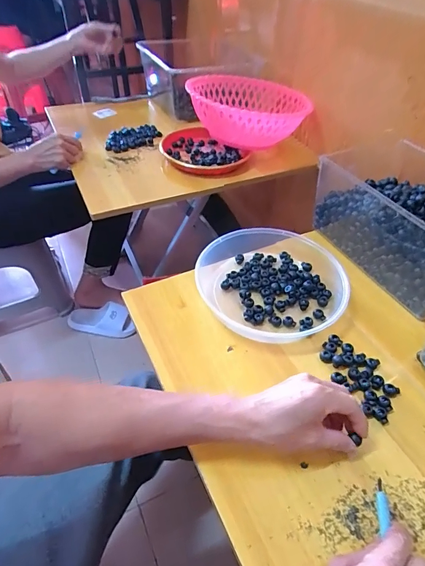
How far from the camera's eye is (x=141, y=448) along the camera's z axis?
0.353 meters

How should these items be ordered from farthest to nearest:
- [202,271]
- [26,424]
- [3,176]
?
[3,176], [202,271], [26,424]

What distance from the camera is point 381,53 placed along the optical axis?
110.4 centimetres

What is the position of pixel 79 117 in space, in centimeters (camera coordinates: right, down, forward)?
(-40.5, -50.4, 110.3)

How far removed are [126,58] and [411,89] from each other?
1137 mm

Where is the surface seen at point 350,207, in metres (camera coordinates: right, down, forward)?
(0.236, -0.128, 0.619)

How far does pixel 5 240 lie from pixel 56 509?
0.724m

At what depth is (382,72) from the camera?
1.146 m

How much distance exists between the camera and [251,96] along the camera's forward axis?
1.022 metres

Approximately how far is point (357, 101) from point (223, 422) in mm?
1252

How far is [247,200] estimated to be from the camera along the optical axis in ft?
4.324

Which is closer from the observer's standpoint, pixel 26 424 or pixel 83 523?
pixel 26 424

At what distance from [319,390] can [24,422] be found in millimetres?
279

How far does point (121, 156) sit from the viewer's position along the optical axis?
91.1 centimetres

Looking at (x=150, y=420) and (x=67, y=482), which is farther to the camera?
(x=67, y=482)

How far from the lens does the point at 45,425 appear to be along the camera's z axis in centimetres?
32.7

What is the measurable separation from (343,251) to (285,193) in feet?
2.260

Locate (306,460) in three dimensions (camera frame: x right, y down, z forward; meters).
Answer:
(0.106, 0.199, 0.406)

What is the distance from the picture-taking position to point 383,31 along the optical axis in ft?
3.464

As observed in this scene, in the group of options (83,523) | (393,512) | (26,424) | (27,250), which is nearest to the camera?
(26,424)

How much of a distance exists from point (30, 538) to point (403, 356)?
0.539m

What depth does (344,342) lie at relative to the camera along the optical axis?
1.681 ft

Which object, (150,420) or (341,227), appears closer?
(150,420)
